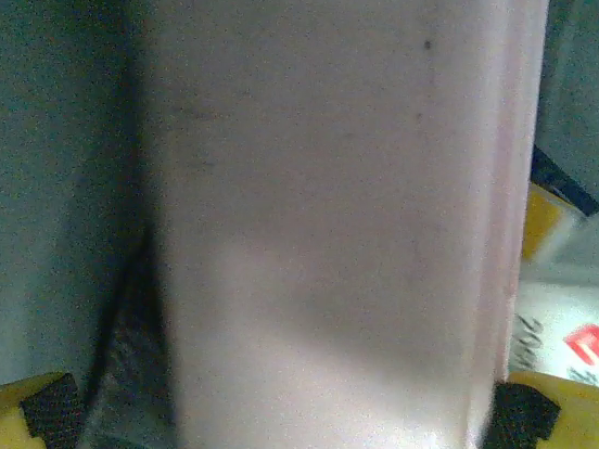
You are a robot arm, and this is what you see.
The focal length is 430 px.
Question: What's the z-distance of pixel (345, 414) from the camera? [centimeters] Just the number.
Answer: 9.5

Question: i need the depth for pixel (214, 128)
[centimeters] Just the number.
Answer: 9.0

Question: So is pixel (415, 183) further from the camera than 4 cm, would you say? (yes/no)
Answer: yes

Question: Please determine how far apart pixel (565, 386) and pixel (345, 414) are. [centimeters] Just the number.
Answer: 4.4

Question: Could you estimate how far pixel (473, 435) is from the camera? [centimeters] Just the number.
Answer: 9.2

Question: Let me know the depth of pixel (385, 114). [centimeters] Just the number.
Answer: 7.9

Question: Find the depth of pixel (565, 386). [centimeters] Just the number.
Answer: 8.1

